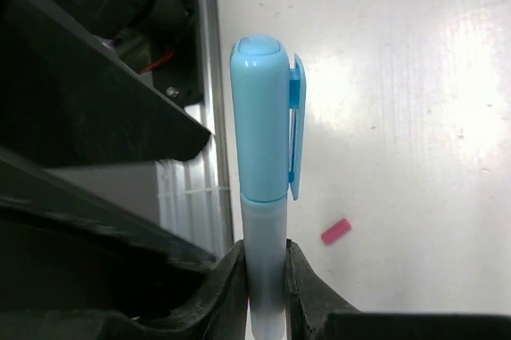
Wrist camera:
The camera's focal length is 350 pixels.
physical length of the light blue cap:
4.2 centimeters
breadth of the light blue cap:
1.8 centimeters
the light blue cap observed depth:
8.1 centimeters
